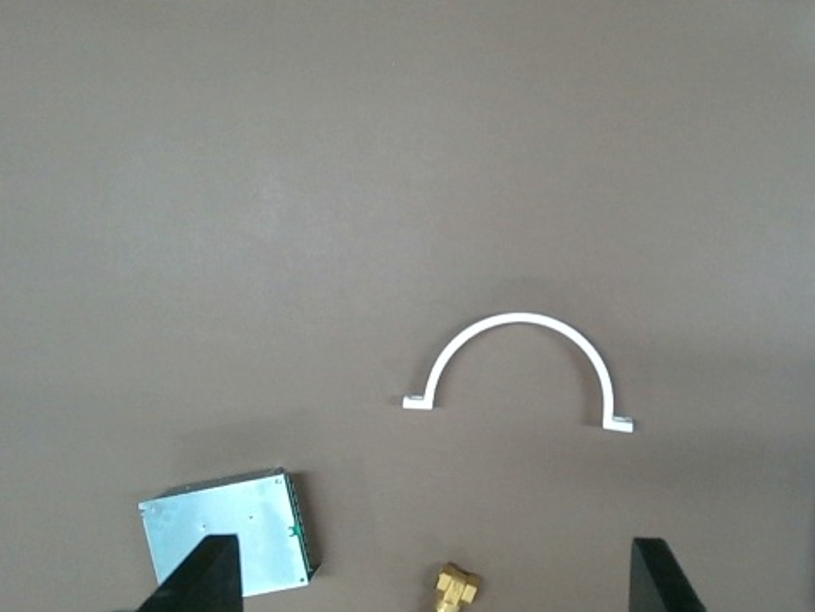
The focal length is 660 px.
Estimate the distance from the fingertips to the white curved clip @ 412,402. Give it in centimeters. 40.5
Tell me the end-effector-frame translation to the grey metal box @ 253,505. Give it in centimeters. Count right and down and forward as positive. -18.0, 12.7, 38.8
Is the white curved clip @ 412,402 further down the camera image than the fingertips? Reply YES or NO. NO.
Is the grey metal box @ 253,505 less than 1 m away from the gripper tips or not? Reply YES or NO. YES.
